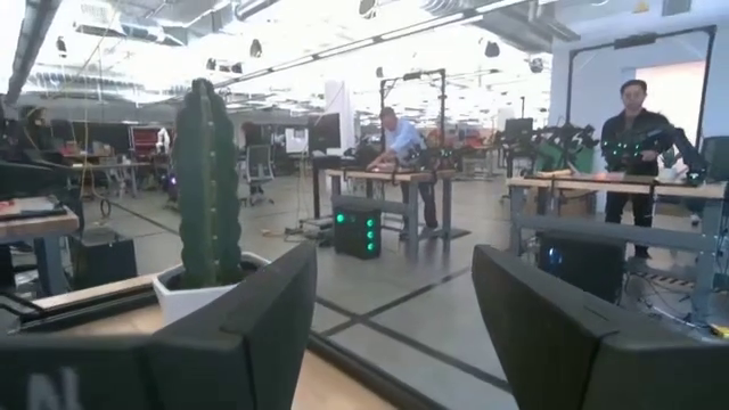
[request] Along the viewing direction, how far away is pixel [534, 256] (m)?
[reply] 3.059 m
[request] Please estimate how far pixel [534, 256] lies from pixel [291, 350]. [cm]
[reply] 333.3 cm
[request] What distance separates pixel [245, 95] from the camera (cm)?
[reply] 505.4 cm
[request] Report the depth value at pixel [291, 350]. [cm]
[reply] 8.1 cm
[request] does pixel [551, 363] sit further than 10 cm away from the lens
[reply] no
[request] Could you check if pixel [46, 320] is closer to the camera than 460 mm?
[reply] no
